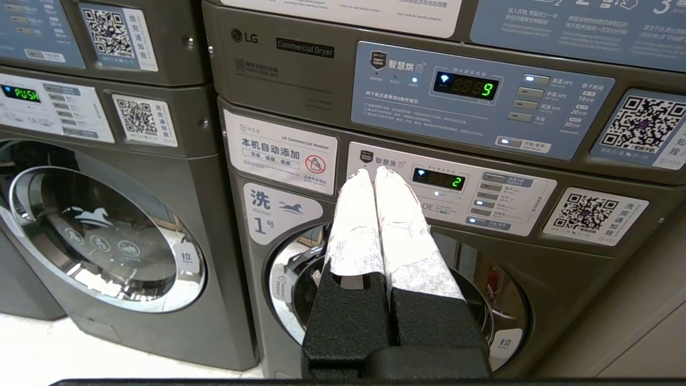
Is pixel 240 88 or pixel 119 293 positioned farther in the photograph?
pixel 119 293

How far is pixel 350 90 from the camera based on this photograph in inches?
17.47

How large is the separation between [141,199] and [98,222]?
0.186 meters

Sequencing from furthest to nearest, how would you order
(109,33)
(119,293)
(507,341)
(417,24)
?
1. (119,293)
2. (507,341)
3. (109,33)
4. (417,24)

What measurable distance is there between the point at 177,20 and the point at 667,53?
593 mm

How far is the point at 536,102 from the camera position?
0.400 metres

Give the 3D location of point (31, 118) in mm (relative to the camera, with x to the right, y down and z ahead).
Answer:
(-563, -134, 621)

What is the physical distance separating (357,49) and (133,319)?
103.6 centimetres

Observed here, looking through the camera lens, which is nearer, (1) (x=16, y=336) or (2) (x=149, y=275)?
(2) (x=149, y=275)

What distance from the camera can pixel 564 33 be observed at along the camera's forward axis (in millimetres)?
355

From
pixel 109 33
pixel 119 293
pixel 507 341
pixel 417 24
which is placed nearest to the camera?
pixel 417 24

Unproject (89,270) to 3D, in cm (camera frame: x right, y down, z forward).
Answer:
(-68.0, 20.6, 92.1)

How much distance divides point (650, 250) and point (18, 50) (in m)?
1.047

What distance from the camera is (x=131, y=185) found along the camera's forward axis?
69.5 centimetres

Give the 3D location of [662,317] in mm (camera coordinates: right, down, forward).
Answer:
(492, 192, 538)

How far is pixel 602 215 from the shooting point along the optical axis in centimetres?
49.3

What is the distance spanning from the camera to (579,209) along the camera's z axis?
49.0cm

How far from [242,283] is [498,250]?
0.620 meters

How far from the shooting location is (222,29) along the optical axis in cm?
45.0

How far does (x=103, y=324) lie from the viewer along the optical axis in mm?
1093

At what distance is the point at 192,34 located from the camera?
20.16 inches

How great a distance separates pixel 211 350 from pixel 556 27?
1145 millimetres

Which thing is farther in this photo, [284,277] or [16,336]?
[16,336]
